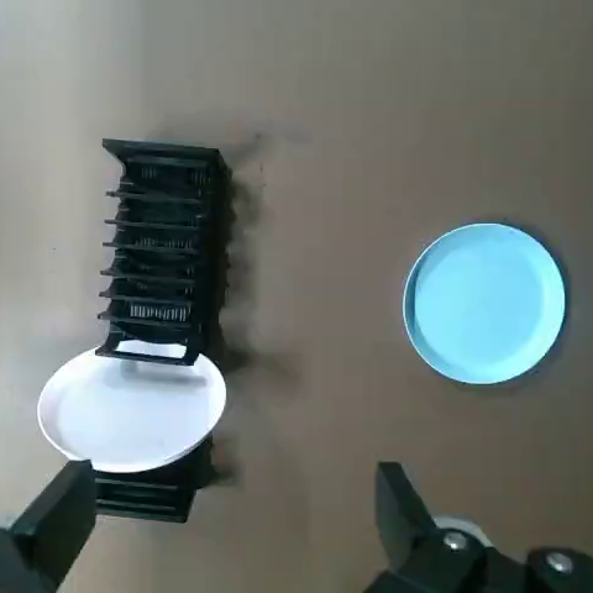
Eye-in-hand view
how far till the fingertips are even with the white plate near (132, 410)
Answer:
The white plate near (132, 410) is 13 in ahead.
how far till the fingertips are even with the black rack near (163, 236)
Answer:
The black rack near (163, 236) is 15 in ahead.
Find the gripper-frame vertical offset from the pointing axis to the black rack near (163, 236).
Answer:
3 in up.
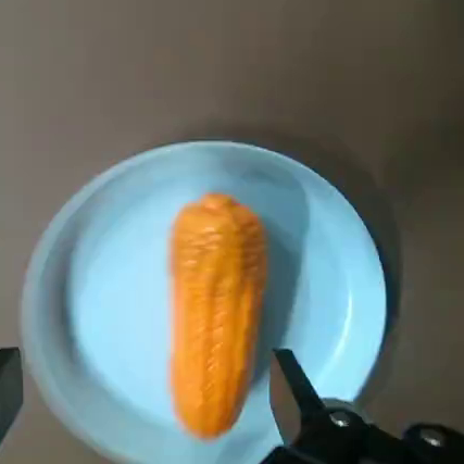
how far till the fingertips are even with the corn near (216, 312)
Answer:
The corn near (216, 312) is 1 in ahead.
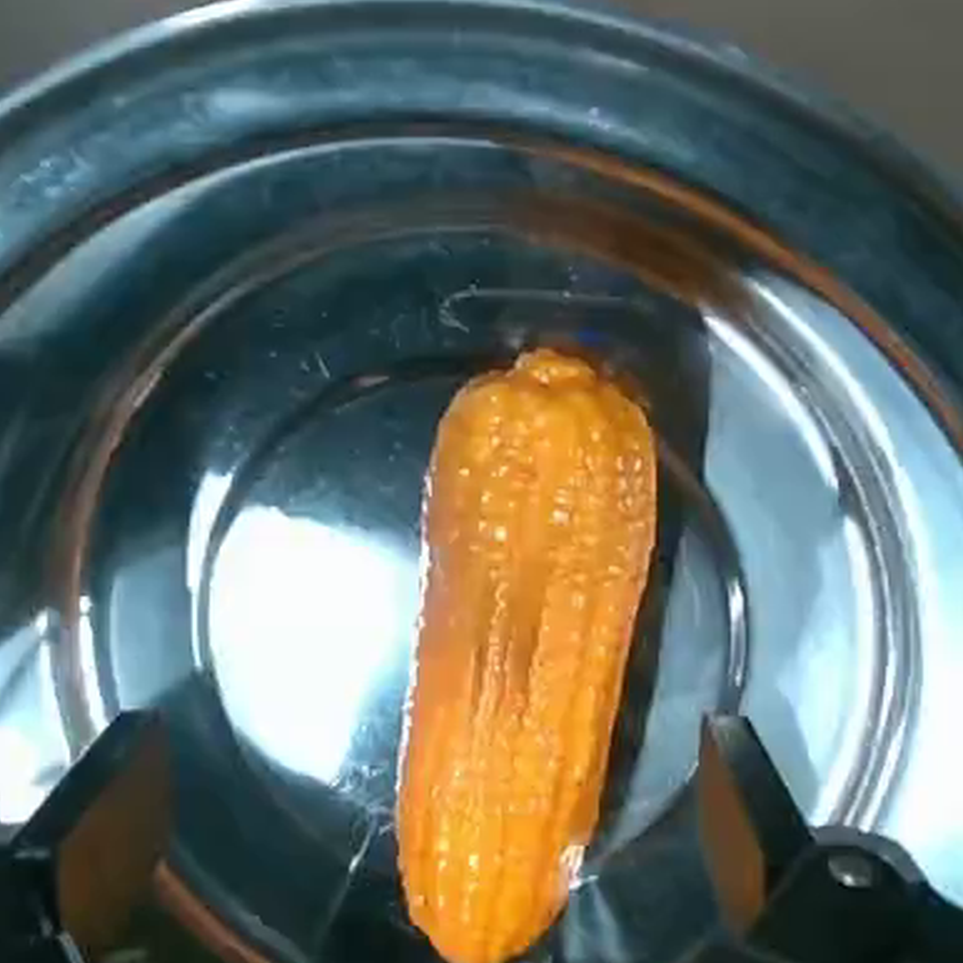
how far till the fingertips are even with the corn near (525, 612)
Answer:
The corn near (525, 612) is 1 in ahead.
